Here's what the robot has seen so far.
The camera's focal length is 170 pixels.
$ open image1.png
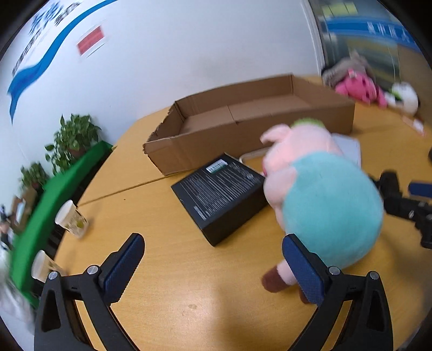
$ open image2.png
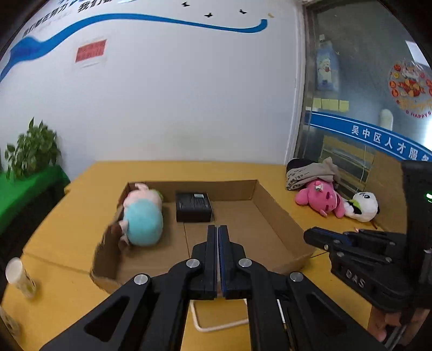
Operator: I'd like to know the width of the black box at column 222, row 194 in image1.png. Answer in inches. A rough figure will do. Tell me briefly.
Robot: I'd put it at 4 inches.
